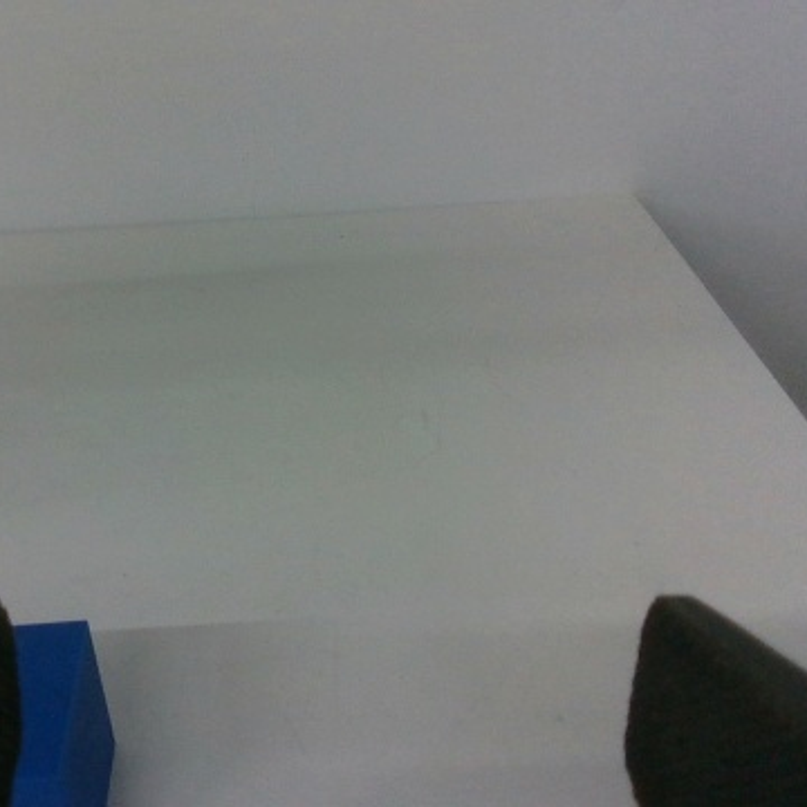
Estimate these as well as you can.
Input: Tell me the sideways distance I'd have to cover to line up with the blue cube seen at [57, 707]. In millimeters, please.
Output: Close to 60 millimeters left.
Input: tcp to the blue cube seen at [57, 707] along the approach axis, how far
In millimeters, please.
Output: 110 millimeters more.
